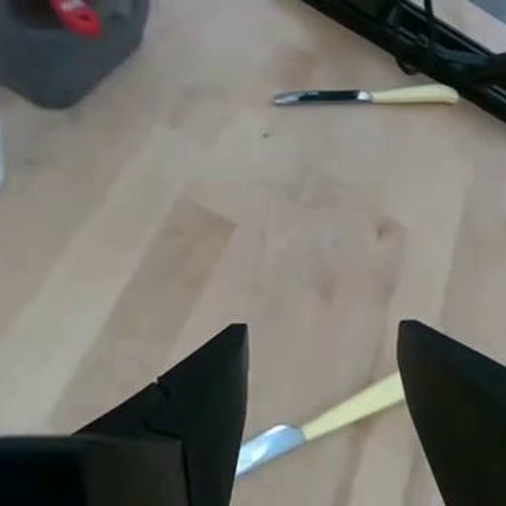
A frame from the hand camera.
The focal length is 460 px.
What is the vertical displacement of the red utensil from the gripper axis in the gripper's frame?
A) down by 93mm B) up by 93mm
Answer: B
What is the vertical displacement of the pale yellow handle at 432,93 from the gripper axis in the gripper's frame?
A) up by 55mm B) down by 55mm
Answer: A
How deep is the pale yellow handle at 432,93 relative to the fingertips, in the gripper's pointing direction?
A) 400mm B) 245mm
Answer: A
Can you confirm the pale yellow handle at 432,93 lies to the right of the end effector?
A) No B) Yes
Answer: B
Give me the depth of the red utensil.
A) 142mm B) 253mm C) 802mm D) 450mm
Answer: B
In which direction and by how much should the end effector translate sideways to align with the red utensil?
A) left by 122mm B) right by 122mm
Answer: A
